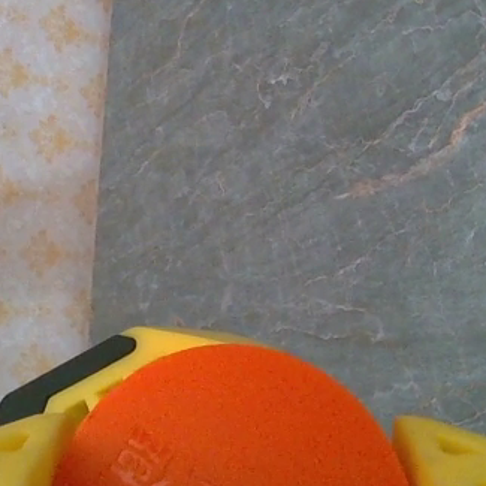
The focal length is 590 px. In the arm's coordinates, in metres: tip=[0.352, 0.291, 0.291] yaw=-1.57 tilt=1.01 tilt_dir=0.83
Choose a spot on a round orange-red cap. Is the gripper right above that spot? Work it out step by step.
Round orange-red cap: pixel (228, 468)
Going straight down, the gripper lands at: (238, 445)
Error right in the image ≈ 0.010 m
Error up in the image ≈ 0.000 m
Image right, in the arm's axes = (cos(yaw), sin(yaw)) = (cos(-1.57), sin(-1.57)) = (0.001, -1.000)
Image up, in the arm's axes = (-sin(yaw), cos(yaw)) = (1.000, 0.001)
Move = error right × image right + error up × image up = 0.010 × (0.001, -1.000) + 0.000 × (1.000, 0.001) = (0.000, -0.010) m
New position = tip + move = (0.352, 0.291) + (0.000, -0.010) = (0.352, 0.281) m
Length of the move = √(0.000² + (-0.010)²) = 0.010 m
Lined up (within 0.02 m)? 0.010 < 0.02, so yes
